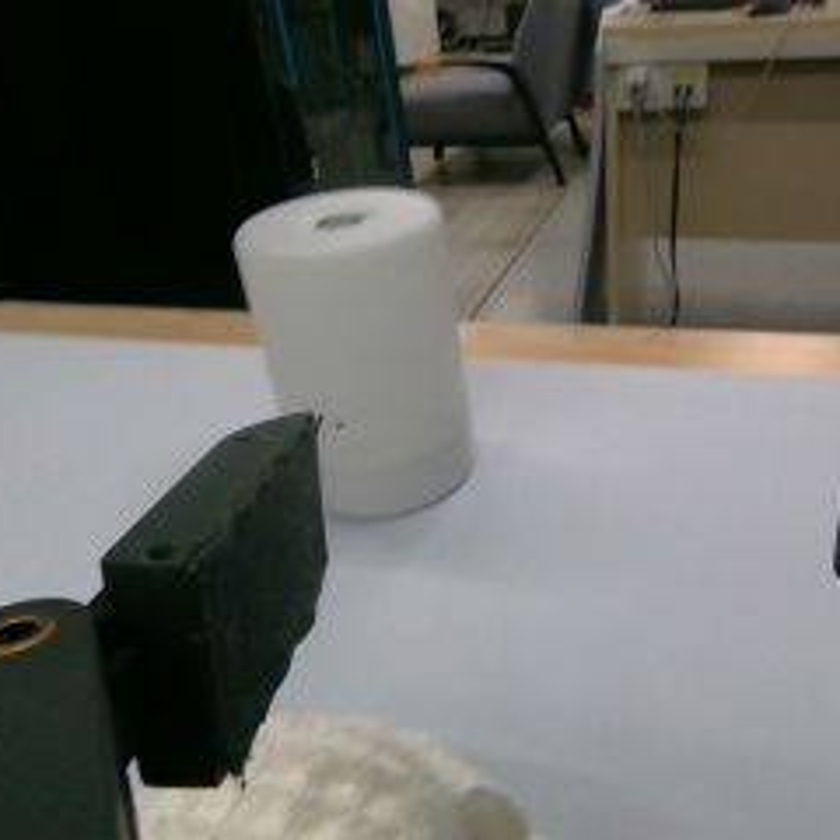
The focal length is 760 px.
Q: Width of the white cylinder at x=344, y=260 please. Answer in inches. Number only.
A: 3.1
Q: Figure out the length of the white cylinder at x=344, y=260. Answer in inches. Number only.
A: 5.3
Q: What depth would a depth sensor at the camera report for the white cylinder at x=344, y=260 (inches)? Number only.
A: 10.7
